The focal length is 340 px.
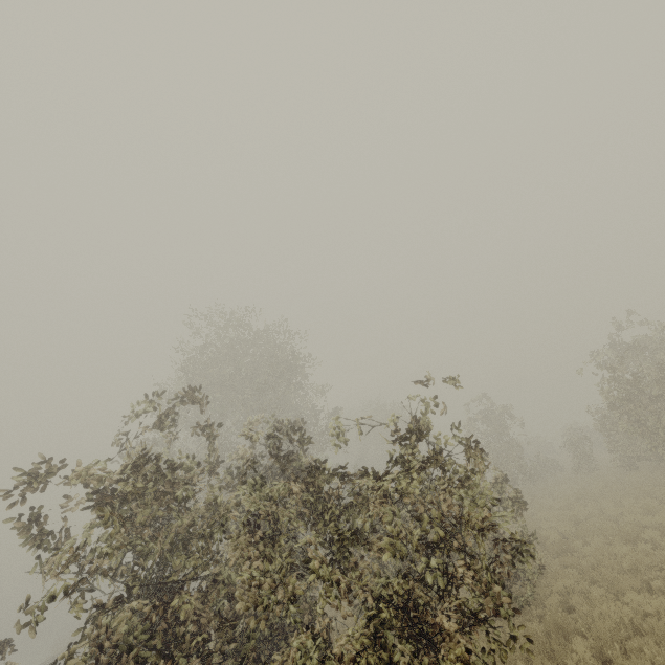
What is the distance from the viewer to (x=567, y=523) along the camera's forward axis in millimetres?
14062

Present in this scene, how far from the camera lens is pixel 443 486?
5.31 meters

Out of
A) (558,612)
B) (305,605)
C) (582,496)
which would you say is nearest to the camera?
(305,605)

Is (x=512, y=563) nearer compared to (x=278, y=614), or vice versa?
(x=278, y=614)

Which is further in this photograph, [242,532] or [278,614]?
[242,532]

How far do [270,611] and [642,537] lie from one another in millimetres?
12231

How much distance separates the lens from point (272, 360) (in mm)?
21201

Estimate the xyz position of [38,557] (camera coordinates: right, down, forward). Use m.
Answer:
(-4.98, 3.82, 5.63)

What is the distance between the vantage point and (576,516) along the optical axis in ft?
47.2

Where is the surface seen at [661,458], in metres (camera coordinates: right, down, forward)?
(16.30, 6.29, 16.63)

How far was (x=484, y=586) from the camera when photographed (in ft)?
15.6

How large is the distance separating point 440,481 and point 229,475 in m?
5.29

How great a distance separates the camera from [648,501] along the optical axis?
13114 millimetres

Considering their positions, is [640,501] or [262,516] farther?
[640,501]

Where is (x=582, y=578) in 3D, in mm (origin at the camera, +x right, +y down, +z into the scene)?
(7175, 7095, 9599)

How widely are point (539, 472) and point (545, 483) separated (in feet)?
3.31

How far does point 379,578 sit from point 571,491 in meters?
19.3

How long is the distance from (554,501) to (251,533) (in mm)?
21646

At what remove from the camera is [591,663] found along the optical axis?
644 cm

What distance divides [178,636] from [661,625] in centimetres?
903

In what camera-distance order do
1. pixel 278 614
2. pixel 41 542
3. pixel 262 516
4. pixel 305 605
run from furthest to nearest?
pixel 305 605, pixel 41 542, pixel 262 516, pixel 278 614

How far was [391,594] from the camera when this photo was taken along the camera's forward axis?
4944mm

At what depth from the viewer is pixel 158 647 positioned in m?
5.48
